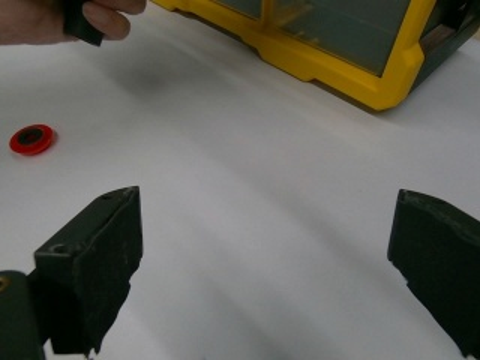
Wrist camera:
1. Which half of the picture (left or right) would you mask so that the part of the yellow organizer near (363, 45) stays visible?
left
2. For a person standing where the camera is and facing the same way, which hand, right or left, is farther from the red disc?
right
